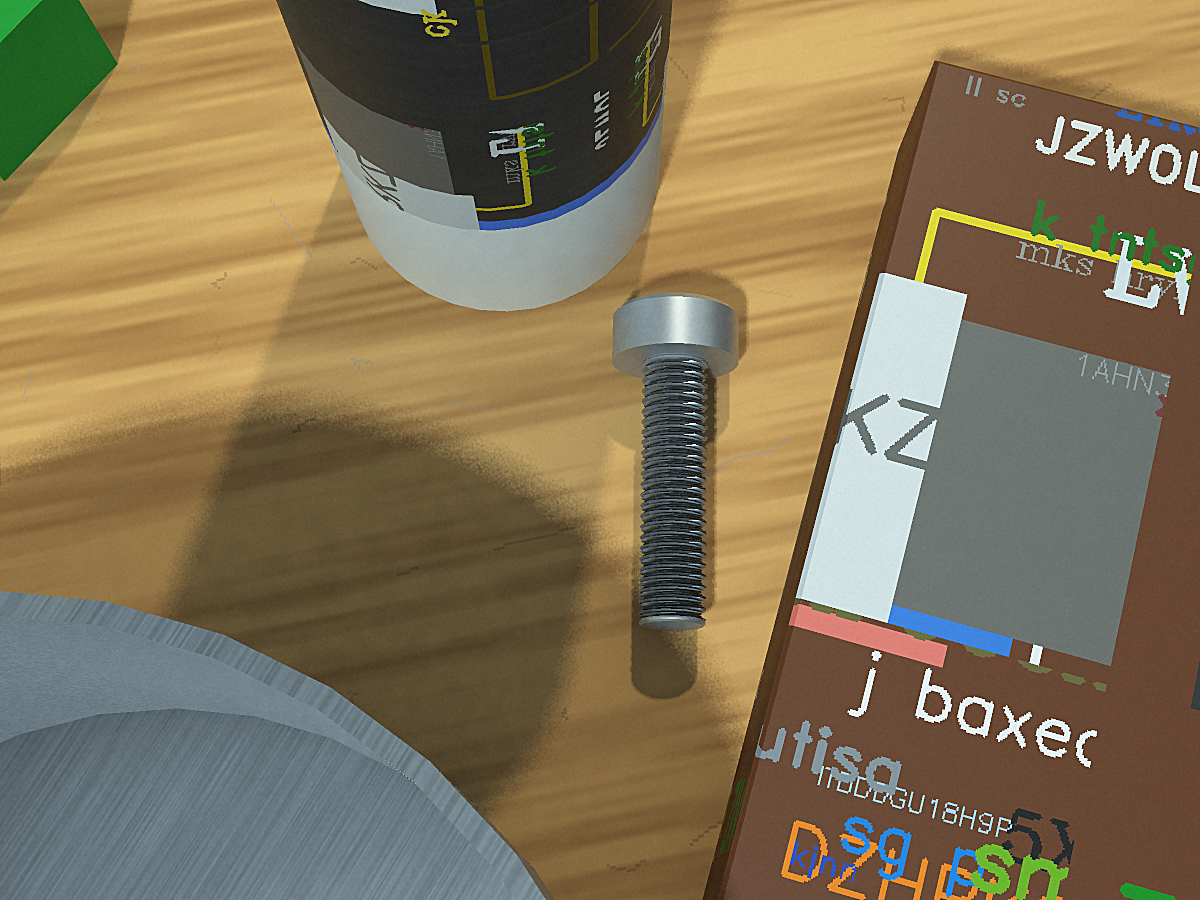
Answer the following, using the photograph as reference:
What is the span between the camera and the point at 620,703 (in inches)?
11.26

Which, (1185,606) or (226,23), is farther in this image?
(226,23)

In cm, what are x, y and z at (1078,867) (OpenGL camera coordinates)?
(7.2, -6.3, -24.2)

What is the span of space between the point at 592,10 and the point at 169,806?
15.6 centimetres

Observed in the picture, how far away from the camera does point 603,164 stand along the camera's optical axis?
0.845 feet

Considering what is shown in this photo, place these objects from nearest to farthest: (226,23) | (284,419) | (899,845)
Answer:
(899,845), (284,419), (226,23)

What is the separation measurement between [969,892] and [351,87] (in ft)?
0.490

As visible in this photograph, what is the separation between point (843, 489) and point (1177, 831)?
72mm

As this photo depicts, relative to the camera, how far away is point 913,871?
0.242m

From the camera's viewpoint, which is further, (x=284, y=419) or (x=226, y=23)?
(x=226, y=23)

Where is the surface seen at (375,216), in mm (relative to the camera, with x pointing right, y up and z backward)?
(-39, 41, -283)

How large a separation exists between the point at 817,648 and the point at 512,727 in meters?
0.063

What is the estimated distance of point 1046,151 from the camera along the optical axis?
10.69 inches

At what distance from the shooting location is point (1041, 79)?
317mm

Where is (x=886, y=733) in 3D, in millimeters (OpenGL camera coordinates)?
(44, -44, -247)

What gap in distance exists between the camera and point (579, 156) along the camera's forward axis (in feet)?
0.815

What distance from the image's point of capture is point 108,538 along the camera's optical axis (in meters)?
0.294

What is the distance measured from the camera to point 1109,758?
0.246 meters

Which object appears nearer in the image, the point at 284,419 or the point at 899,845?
the point at 899,845

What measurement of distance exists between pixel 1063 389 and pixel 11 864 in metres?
0.194

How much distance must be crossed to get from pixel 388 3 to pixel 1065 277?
126mm

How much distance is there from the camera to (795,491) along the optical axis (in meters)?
0.296

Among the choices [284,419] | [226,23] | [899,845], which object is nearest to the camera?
[899,845]
